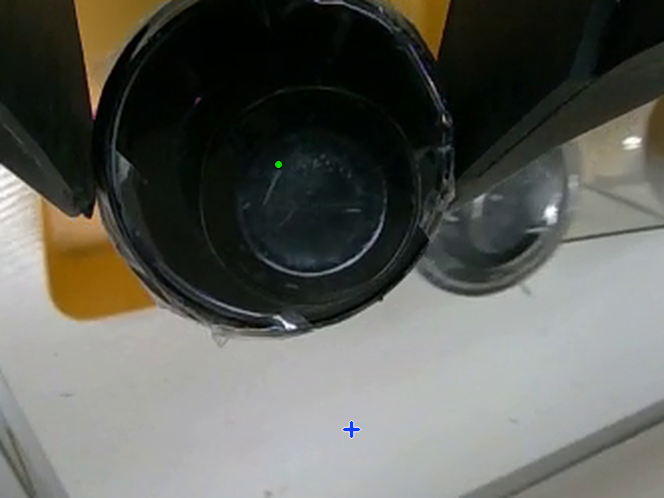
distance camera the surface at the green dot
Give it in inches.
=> Approx. 4.5 in
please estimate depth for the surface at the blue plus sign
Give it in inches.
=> Approx. 16.5 in
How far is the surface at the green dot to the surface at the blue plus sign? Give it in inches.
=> Approx. 12.8 in
